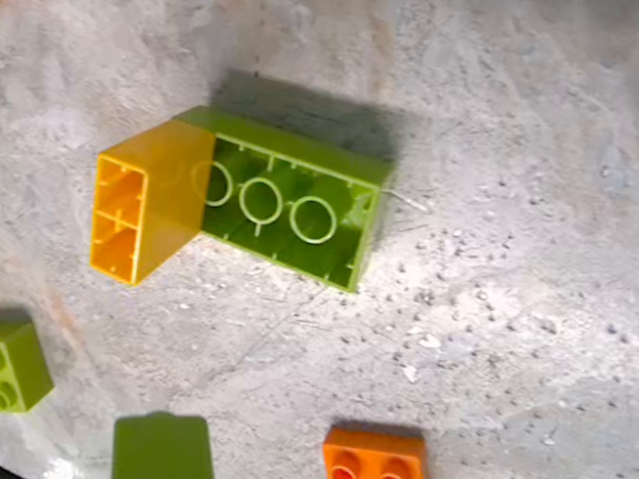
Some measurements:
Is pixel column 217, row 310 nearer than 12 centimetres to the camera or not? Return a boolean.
false

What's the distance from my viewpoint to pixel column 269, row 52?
approximately 20.1 centimetres

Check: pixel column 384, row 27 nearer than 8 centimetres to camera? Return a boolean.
false

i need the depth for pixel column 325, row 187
approximately 18.9 centimetres

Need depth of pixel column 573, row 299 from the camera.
approximately 20.2 centimetres

